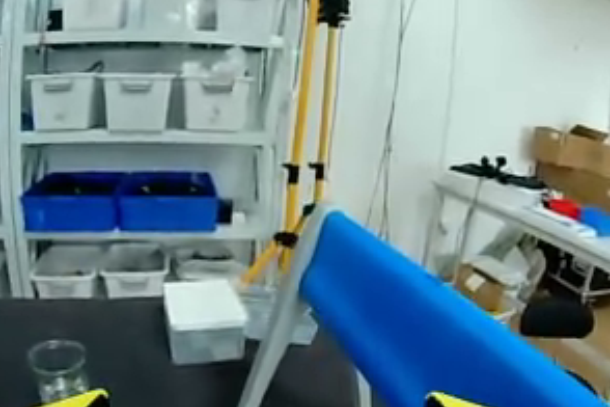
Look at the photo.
To grasp the white box, the gripper must open about 0.108 m.
From the viewpoint of this photo, the white box is 0.585 m away.
